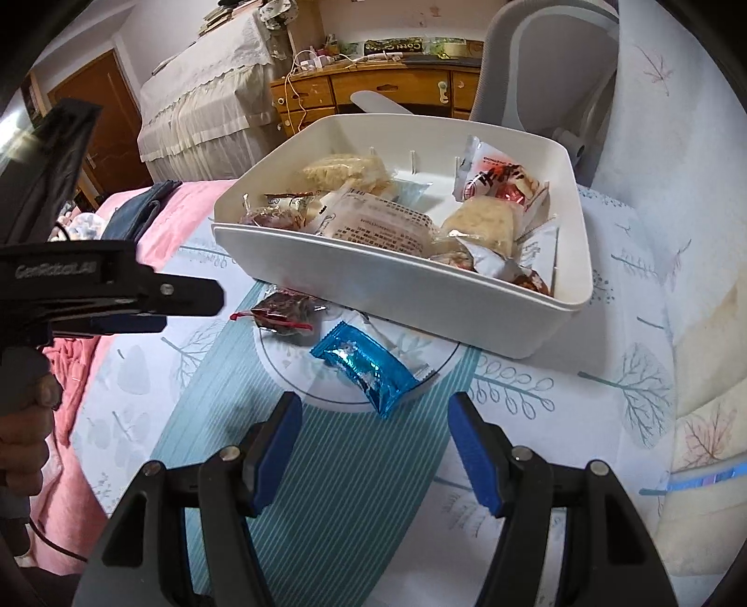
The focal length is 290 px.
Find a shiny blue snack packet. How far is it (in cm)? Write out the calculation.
Location: (369, 365)
Opposite edges: (334, 328), (405, 392)
Size in the image = sqrt((405 - 334)^2 + (392 - 328)^2) = 96 px
Real size ≈ 7.2 cm
Distance = focal length * real size / size in the image = 290 * 7.2 / 96 = 21.8 cm
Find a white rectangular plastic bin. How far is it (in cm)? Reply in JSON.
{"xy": [504, 319], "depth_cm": 16.0}
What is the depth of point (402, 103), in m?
0.865
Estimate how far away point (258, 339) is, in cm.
24.7
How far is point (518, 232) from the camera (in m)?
0.229
